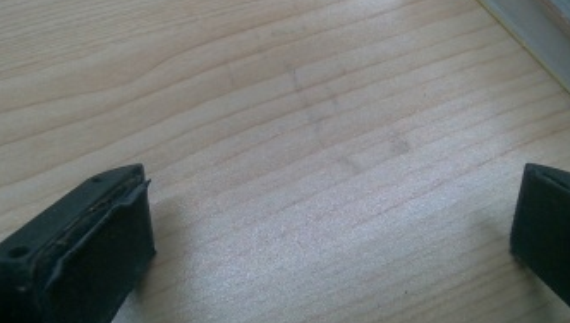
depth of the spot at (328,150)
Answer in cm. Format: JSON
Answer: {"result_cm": 11}
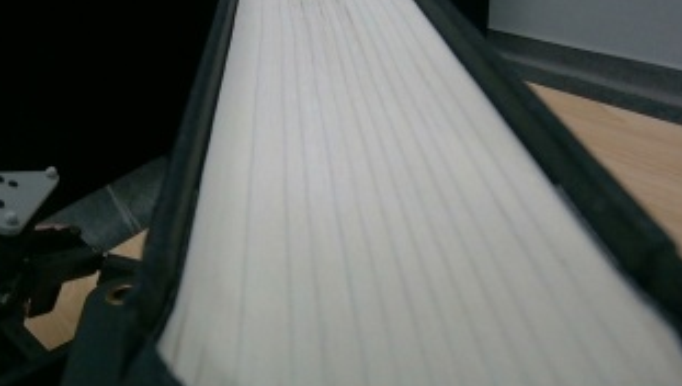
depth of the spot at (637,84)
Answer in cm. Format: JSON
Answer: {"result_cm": 146}
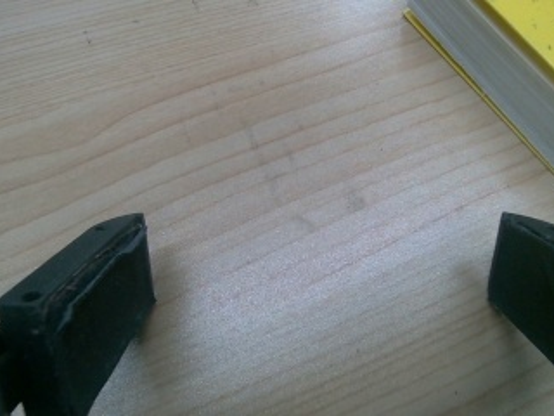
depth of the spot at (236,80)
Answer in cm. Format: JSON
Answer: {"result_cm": 13}
